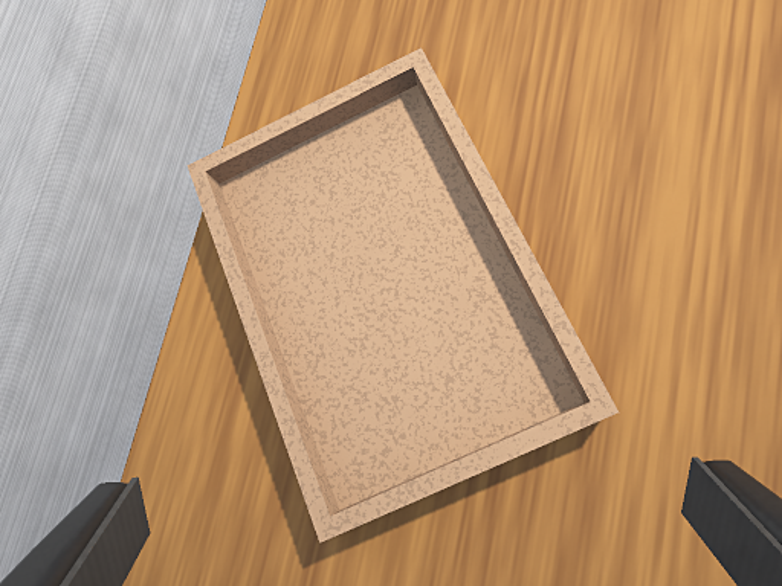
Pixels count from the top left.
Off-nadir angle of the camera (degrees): 16 degrees
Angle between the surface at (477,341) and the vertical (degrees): 90 degrees
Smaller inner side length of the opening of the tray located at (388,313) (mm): 108 millimeters
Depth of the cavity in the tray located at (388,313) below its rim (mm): 14 millimeters
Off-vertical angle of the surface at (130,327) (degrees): 0 degrees
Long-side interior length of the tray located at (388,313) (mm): 162 millimeters
